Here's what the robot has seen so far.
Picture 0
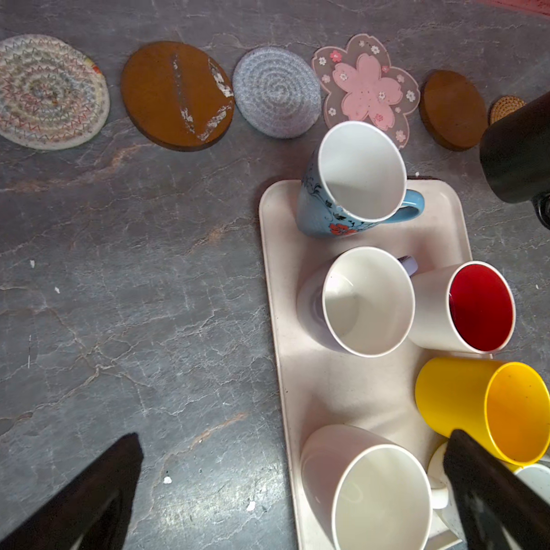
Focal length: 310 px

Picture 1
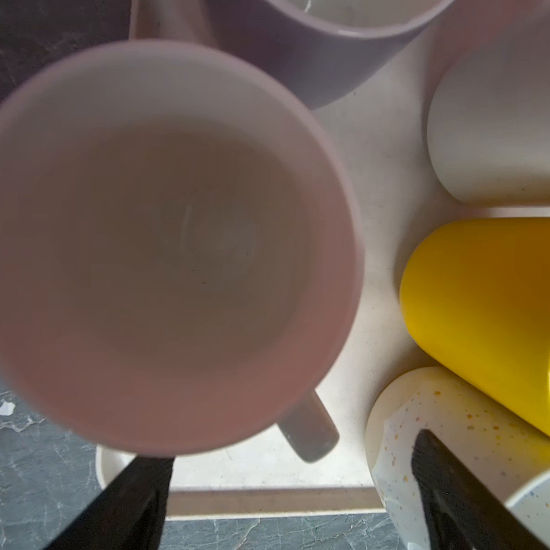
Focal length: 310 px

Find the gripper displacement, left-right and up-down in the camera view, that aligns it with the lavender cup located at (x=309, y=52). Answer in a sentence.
To face the lavender cup located at (x=309, y=52) head-on, the hand should translate 5 mm right and 101 mm up.
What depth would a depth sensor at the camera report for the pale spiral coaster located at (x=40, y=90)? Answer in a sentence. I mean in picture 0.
Looking through the camera, the pale spiral coaster located at (x=40, y=90) is about 285 mm away.
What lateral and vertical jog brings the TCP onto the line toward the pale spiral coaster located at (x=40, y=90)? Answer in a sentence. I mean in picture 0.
Before approaching the pale spiral coaster located at (x=40, y=90), the arm must first move 234 mm left and 100 mm up.
